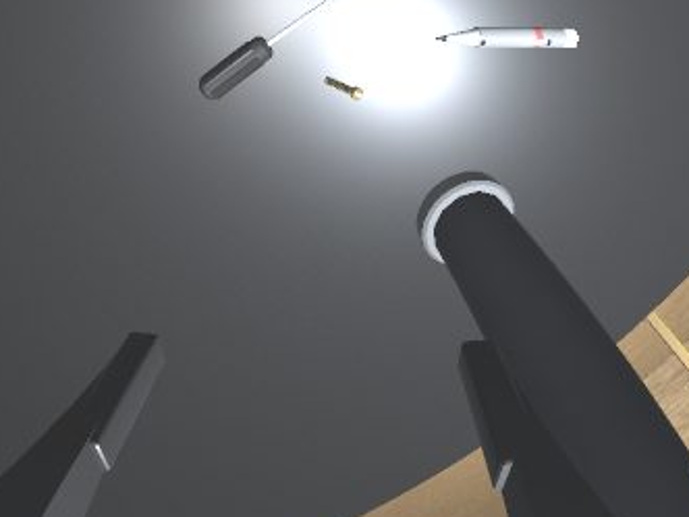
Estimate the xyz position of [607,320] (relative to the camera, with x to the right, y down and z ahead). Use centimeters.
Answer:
(37.0, 9.6, 56.7)

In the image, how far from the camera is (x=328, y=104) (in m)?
0.322

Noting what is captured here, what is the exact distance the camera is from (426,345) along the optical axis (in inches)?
20.08

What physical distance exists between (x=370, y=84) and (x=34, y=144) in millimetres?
270

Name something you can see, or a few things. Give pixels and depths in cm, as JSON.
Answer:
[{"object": "bolt", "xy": [345, 88], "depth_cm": 30.9}, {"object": "screwdriver", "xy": [247, 59], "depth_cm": 27.4}, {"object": "marker", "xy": [515, 38], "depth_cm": 29.5}]

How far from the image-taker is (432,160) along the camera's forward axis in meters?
0.366

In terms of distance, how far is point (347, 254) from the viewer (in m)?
0.410

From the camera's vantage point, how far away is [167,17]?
0.261 metres

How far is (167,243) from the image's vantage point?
0.370 m

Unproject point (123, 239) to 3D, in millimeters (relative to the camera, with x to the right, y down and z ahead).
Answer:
(-190, -13, 360)

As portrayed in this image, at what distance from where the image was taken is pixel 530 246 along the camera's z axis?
12.05 inches

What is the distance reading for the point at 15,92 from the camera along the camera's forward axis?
0.265 meters
